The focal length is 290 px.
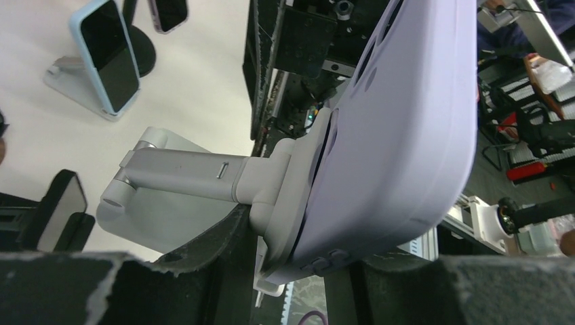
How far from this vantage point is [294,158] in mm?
115

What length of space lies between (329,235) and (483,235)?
1.07 metres

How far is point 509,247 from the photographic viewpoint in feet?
3.11

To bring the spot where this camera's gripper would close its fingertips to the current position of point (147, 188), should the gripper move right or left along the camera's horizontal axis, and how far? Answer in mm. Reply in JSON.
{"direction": "left", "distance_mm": 74}

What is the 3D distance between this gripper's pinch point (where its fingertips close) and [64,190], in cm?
22.9

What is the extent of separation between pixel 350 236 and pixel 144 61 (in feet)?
1.84

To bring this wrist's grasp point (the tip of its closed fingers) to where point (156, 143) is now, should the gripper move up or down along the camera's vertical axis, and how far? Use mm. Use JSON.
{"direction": "up", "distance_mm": 29}

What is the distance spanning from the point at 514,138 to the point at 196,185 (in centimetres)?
441.1

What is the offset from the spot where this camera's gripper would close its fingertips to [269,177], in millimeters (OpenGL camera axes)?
(-7, 13, 32)

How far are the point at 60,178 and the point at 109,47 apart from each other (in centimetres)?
20.2

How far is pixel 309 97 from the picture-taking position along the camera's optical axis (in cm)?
65.0

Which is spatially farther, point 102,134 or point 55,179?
point 102,134

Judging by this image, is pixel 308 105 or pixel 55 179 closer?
pixel 55 179

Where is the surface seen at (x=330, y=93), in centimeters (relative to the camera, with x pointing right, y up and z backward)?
(8.0, 14.7, -60.9)

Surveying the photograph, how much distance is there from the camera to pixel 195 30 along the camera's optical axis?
615 mm

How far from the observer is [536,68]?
2788mm

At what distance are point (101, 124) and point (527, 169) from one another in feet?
14.18

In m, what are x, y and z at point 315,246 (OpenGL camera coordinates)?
(0.006, -0.021, -0.075)

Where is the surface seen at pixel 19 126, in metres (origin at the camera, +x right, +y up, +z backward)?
(-0.364, 0.050, -0.387)

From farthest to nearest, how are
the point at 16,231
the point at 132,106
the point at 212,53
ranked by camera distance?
the point at 212,53 > the point at 132,106 > the point at 16,231

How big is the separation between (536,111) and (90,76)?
4226mm

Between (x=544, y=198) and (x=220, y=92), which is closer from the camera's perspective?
(x=220, y=92)

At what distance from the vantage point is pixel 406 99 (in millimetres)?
55

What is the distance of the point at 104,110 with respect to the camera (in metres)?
0.44

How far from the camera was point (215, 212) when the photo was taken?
16.8 centimetres

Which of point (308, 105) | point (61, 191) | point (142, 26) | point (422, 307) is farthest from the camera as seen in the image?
point (308, 105)

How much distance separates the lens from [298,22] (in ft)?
0.66
